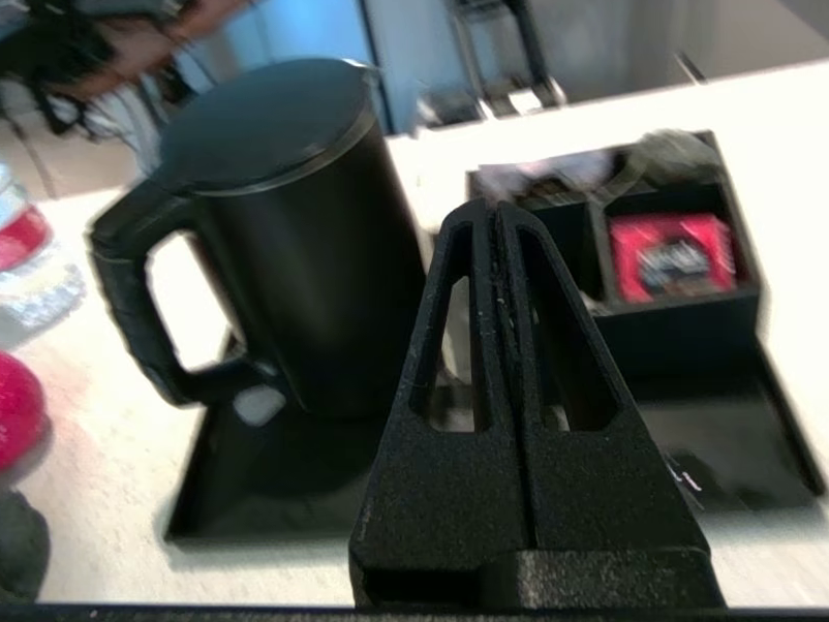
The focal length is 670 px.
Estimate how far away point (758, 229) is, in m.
0.522
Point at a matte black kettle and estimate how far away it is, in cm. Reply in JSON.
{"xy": [274, 181], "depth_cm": 31.4}
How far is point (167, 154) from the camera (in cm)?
33.8
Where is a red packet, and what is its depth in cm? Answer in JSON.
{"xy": [669, 246], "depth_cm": 40.9}
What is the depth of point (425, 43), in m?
1.849
